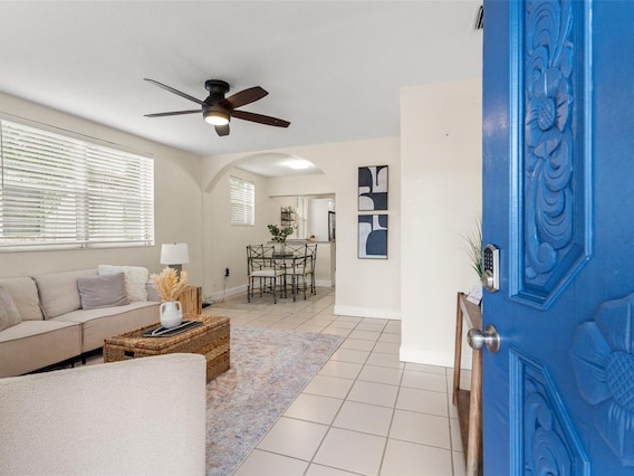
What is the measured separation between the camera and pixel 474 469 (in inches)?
56.0

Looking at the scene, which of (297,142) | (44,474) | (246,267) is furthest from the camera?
(246,267)

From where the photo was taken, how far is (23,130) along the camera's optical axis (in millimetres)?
3129

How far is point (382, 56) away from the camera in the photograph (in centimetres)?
242

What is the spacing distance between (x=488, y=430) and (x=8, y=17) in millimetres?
3199

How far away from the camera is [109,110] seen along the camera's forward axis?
3374 millimetres

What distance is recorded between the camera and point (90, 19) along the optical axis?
77.4 inches

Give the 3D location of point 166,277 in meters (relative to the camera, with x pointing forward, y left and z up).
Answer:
(2.38, 1.15, -0.30)

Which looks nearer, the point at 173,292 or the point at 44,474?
the point at 44,474

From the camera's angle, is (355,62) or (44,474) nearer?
(44,474)

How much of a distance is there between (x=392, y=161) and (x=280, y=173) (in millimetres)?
3189

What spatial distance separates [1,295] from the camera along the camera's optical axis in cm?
257

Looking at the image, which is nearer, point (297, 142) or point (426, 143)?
point (426, 143)

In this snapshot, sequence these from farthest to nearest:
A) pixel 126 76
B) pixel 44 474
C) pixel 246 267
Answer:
1. pixel 246 267
2. pixel 126 76
3. pixel 44 474

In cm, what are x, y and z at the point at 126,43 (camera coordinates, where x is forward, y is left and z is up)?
(221, 135, 138)

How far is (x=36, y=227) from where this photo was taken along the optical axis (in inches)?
127

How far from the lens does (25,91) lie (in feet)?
9.55

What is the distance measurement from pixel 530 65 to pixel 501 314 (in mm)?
521

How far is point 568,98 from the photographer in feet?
1.57

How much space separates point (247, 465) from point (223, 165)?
462 cm

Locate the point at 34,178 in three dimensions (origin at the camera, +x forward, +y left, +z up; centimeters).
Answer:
(319, 289, 61)

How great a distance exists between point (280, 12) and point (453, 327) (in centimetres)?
283

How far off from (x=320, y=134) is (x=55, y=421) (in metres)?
4.04
